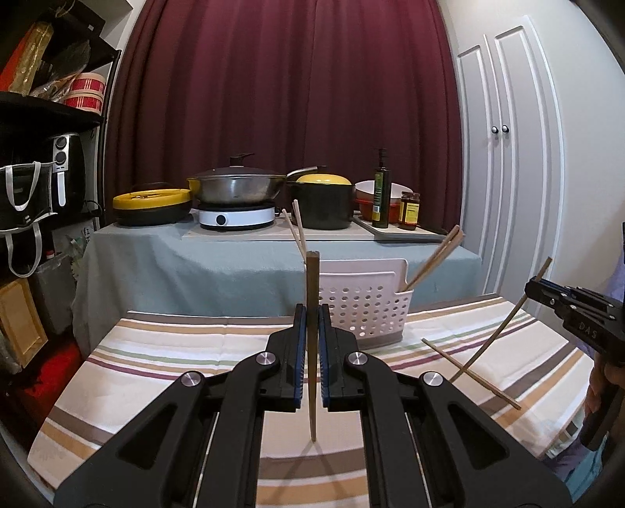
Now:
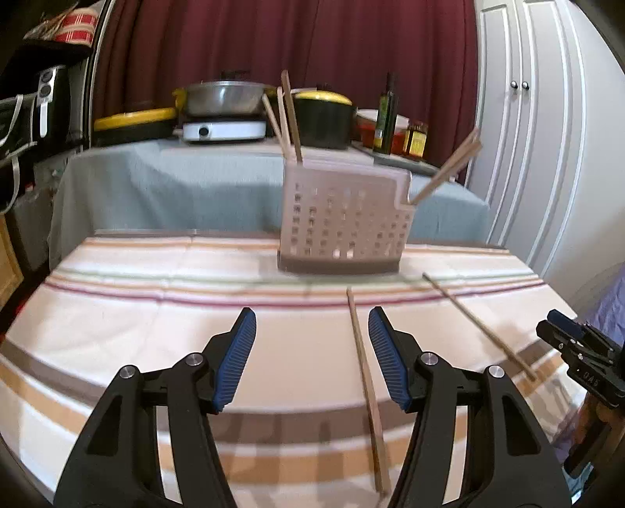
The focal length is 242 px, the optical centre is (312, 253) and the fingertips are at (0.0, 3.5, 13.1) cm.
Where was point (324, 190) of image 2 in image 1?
[338, 289]
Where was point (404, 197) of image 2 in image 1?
[402, 281]
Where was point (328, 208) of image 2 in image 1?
[343, 304]
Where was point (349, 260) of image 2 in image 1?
[361, 338]
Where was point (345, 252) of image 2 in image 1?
[358, 333]
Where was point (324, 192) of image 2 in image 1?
[339, 292]
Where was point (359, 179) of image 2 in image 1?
[364, 278]
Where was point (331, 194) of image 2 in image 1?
[344, 292]
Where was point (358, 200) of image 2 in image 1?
[365, 293]
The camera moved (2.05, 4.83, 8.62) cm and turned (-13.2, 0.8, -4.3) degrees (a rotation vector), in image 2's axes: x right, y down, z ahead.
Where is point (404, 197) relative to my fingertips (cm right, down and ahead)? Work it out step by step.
Same point in image 1: (402, 281)
Lens distortion: too large to triangulate
Estimated depth ~ 32.3 cm
Right of the camera ~ 13.2 cm
Down from the camera ~ -8.1 cm
Offset = (right, down, depth) - fingertips = (13.2, -8.1, 32.3) - (0.0, 3.5, 13.1) = (13.2, -11.6, 19.2) cm
If I closed now, would that point be between the fingertips? no
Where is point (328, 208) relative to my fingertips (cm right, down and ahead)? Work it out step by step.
Same point in image 1: (343, 304)
Lens distortion: small
Without the rotation = (343, 304) rotated by (13.2, -0.8, 4.3) degrees = (337, 250)
Shift in y = 250 - 208 = 42 px
Pixels from centre = 250 - 253 = -3 px
Depth = (focal length * move down - pixels from centre * move ahead) / shift = (242 * 4.83 - (-3) * 8.62) / 42 = (1168.86 - (-25.86)) / 42 = 1194.72 / 42 = 28.4 cm
Right of the camera = (x - centre x) * depth / focal length = (328 - 312) * 28.4 / 242 = 1.9 cm
Down from the camera = (y - centre y) * depth / focal length = (208 - 253) * 28.4 / 242 = -5.3 cm
Offset = (right, down, depth) - fingertips = (1.9, -5.3, 28.4) - (0.0, 3.5, 13.1) = (1.9, -8.8, 15.3) cm
If I closed now, would that point be between the fingertips? no
